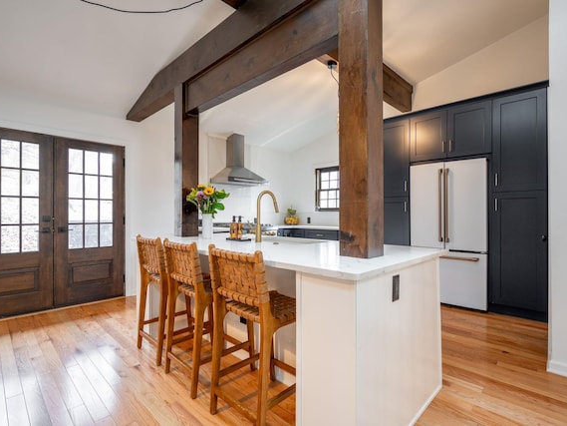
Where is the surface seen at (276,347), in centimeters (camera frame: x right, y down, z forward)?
(-5, 91, 201)

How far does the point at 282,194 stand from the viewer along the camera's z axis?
6503 mm

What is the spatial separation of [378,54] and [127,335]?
9.96 feet

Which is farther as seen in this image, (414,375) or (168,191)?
(168,191)

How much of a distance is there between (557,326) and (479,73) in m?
2.94

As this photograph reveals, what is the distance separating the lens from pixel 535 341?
267 centimetres

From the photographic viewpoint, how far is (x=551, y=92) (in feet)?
7.15

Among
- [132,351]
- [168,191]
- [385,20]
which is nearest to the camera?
[132,351]

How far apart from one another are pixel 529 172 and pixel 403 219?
1361mm

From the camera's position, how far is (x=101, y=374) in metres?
2.06

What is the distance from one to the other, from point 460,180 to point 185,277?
10.6ft

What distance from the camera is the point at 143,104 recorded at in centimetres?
365

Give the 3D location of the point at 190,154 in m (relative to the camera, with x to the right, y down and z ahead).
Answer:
(-0.97, -0.61, 3.05)

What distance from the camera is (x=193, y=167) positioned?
307 cm

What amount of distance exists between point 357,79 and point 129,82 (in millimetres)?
3004

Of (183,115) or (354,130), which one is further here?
(183,115)

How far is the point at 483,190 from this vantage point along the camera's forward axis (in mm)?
3363

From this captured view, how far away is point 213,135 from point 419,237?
367cm

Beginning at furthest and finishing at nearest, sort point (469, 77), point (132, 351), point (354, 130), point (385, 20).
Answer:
point (469, 77)
point (385, 20)
point (132, 351)
point (354, 130)

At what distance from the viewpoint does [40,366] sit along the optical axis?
2.15 m

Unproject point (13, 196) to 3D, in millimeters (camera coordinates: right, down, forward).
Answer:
(-2976, -187, 3160)

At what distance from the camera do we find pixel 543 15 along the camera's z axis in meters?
3.25
